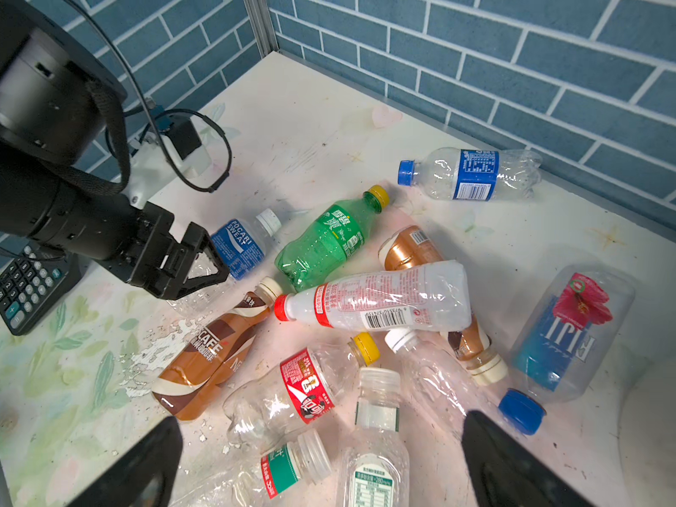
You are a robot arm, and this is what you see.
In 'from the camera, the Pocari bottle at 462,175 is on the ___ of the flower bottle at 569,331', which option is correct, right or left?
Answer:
left
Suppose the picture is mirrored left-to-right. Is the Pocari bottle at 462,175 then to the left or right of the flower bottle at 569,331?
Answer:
right
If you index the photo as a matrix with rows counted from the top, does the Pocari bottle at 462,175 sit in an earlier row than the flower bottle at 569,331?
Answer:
yes
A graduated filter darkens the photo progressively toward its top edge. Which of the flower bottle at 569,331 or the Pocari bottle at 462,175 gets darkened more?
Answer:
the Pocari bottle
